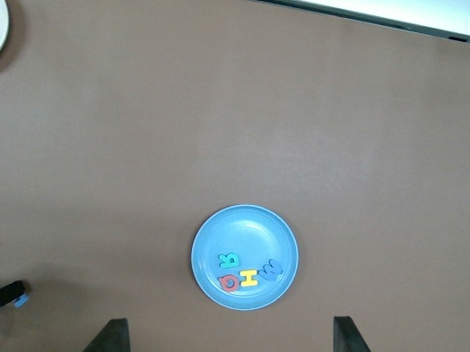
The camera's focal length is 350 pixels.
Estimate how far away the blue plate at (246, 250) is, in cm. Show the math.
Physical size: about 19.6 cm
Edges: (192, 257), (298, 257)
Apparent size = 298 - 192 = 106 px
Distance from the camera = focal length * physical size / apparent size = 350 * 19.6 / 106 = 64.7 cm
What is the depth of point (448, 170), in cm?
68.4
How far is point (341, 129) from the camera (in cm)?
67.0
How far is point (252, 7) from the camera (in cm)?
65.6
